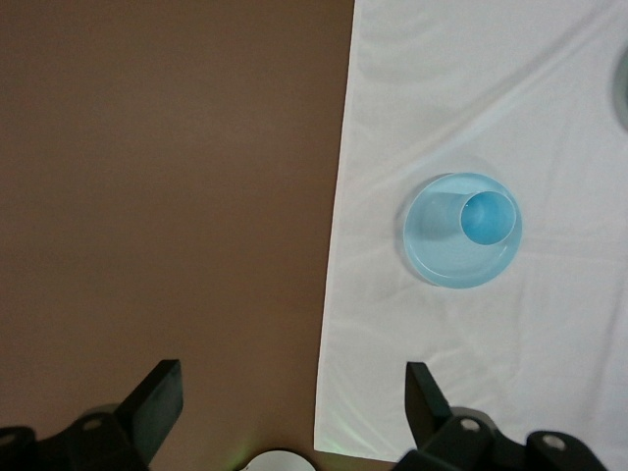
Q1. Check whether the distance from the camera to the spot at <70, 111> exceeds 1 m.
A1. nope

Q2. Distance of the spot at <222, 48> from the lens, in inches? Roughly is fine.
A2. approximately 22 in

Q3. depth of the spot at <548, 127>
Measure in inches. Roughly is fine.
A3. approximately 22 in

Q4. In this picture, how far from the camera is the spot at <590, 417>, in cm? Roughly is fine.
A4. approximately 64 cm

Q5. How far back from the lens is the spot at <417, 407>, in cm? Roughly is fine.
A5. approximately 13 cm

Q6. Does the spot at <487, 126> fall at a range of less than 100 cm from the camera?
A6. yep

